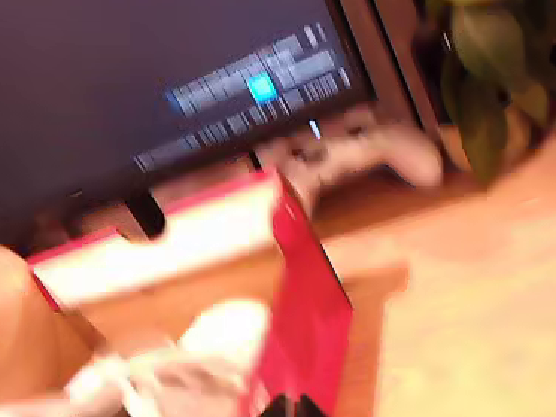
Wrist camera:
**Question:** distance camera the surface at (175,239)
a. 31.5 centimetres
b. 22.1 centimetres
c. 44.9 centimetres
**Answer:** c.

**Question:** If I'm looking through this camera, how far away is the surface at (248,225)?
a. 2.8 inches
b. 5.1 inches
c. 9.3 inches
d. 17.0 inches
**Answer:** d.

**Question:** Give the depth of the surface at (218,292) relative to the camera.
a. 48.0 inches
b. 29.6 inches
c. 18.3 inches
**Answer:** c.

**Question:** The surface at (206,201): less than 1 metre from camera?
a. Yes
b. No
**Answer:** a.

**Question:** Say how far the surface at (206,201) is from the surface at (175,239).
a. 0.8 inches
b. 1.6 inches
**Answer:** b.

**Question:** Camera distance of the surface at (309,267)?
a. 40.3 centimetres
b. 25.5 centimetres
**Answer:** a.

